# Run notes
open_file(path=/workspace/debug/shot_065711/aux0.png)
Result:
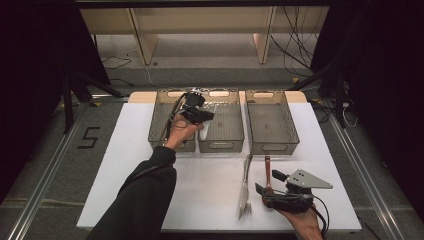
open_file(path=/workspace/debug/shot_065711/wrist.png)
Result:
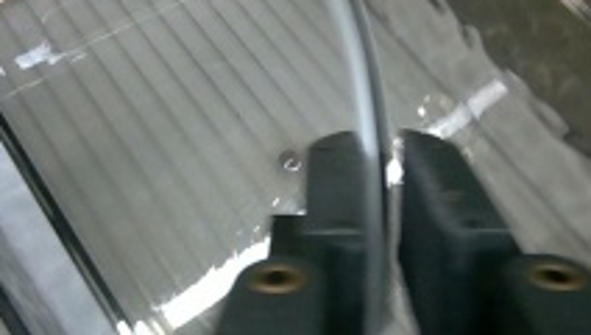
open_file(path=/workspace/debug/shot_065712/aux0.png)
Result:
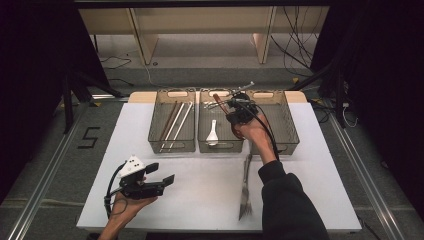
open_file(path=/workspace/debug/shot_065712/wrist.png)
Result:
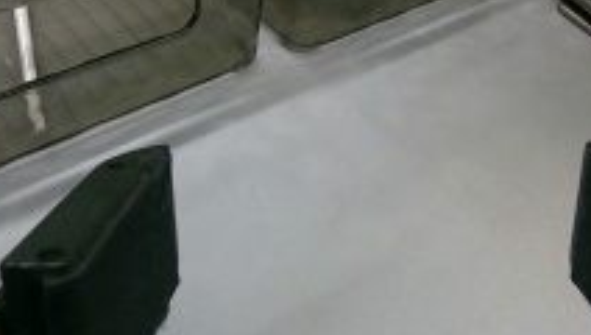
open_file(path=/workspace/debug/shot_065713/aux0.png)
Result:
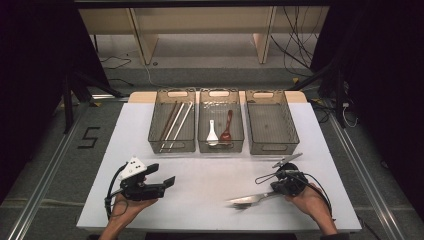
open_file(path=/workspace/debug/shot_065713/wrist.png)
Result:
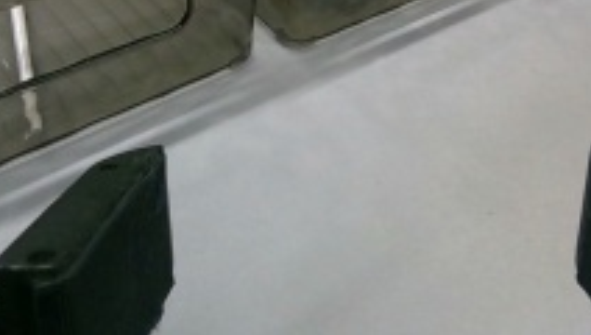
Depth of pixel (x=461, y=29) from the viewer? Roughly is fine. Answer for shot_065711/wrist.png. The image puts pixel (x=461, y=29) at a depth of 24 centimetres.
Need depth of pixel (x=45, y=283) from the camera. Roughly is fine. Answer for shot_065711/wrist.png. The camera sees pixel (x=45, y=283) at a depth of 20 centimetres.
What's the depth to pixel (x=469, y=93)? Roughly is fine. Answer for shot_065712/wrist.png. As far as I can tell, pixel (x=469, y=93) is 27 centimetres from the camera.
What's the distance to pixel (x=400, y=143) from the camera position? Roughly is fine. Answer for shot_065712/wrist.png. In camera coordinates, pixel (x=400, y=143) has a depth of 24 centimetres.
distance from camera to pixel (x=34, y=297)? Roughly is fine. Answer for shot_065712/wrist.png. The camera's distance to pixel (x=34, y=297) comes out to 7 centimetres.
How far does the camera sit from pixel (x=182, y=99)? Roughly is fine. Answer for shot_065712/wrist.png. Pixel (x=182, y=99) lies at roughly 24 centimetres from the camera.
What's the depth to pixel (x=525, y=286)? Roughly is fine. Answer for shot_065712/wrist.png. Pixel (x=525, y=286) is at a depth of 21 centimetres.
